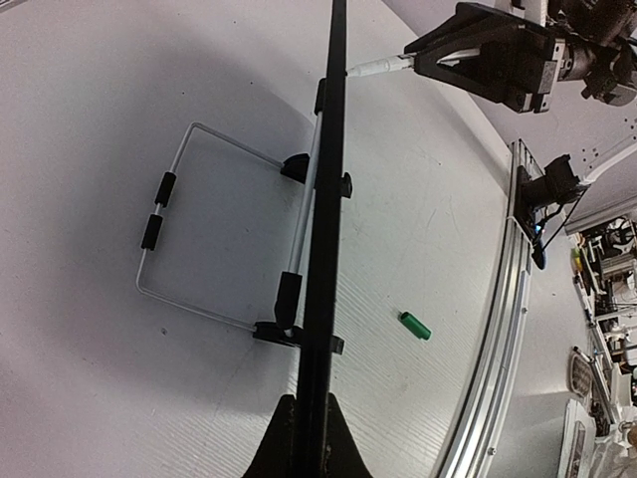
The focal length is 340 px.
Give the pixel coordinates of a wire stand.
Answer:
(152, 232)

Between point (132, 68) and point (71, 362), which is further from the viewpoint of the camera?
point (132, 68)

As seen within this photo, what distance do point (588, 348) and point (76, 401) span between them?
108.8 cm

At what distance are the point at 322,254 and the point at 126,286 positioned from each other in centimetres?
20.3

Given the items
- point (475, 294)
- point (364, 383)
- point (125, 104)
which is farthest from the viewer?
point (475, 294)

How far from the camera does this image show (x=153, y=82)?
0.924 ft

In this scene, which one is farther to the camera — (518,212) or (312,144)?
(518,212)

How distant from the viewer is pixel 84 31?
0.254 metres

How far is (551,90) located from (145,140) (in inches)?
12.96

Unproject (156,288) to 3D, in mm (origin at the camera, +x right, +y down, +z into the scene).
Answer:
(-113, 41, 230)

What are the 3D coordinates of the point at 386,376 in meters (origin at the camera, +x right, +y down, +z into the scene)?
(0.076, 0.143, 0.310)

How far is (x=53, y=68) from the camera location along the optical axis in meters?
0.228

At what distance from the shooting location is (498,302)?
1.480ft

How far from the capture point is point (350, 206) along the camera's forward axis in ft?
1.179

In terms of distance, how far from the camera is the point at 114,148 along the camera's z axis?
9.59 inches

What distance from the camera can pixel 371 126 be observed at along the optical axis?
1.407ft

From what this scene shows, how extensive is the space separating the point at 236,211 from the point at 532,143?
2.572ft

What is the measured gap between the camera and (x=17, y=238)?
18.2cm
